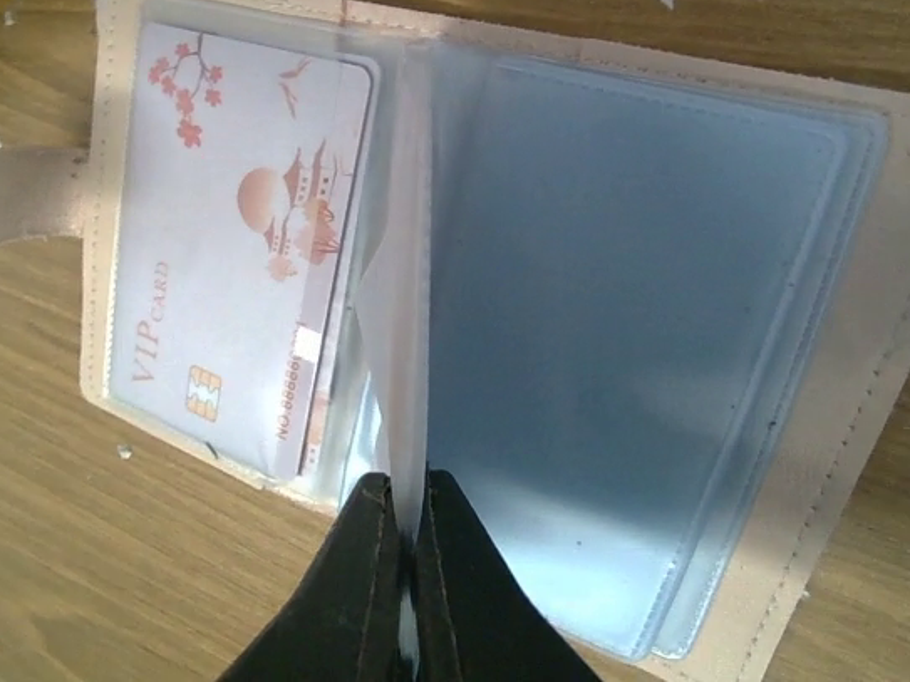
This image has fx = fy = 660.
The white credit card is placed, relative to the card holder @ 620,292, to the left in this shot.
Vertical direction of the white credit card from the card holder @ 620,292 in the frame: up
